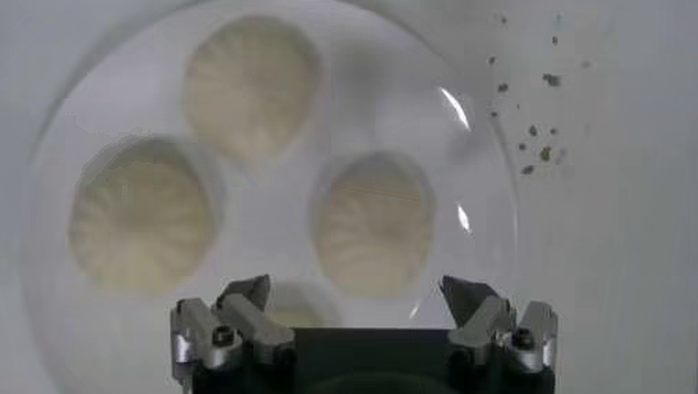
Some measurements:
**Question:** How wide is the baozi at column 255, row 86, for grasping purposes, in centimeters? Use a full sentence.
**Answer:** A gripper closing on the baozi at column 255, row 86 needs an opening of about 8 centimeters.

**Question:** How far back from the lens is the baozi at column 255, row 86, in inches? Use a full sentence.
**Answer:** From the lens, the baozi at column 255, row 86 is about 12 inches away.

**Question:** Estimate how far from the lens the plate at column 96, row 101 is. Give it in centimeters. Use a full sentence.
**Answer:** The estimated depth of the plate at column 96, row 101 from the camera is 27 centimeters.

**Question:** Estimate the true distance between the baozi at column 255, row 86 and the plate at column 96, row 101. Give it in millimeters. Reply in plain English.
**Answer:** Straight-line distance, the baozi at column 255, row 86 to the plate at column 96, row 101: 95 millimeters.

